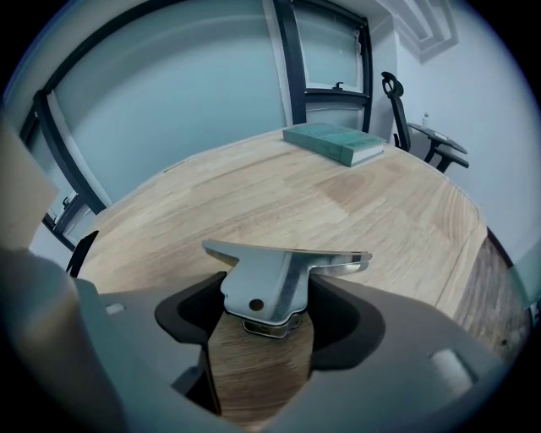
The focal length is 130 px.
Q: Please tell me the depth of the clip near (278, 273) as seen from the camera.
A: 7.8cm
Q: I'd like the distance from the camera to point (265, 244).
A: 13.5cm
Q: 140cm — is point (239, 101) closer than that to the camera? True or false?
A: true
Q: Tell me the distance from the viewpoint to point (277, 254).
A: 8.8cm
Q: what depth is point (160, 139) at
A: 56.5cm
